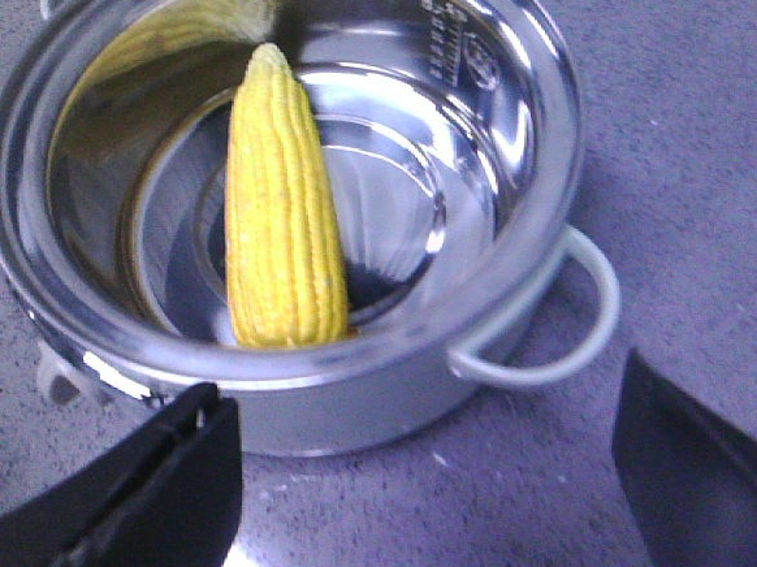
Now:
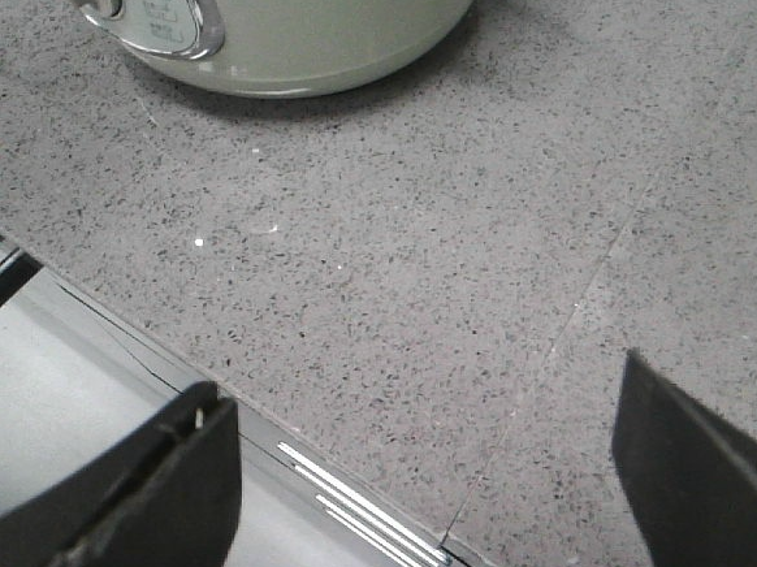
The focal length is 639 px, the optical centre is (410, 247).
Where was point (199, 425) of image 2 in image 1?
on the gripper
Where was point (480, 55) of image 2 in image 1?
hidden
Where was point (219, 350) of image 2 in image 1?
out of view
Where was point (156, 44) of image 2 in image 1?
hidden
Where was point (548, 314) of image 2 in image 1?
out of view
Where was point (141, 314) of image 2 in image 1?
out of view
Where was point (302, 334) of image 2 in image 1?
out of view
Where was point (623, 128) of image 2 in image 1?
hidden
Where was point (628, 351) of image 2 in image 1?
out of view
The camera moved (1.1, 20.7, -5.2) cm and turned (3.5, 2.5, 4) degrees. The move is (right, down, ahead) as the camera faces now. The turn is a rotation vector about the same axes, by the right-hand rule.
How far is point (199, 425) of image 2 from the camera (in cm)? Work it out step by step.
Match in image 1: it moves with the camera, so can't triangulate
Depth ~ 9.8 cm
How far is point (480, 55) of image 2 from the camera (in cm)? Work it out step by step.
Match in image 1: hidden, so can't triangulate
Depth ~ 39.9 cm
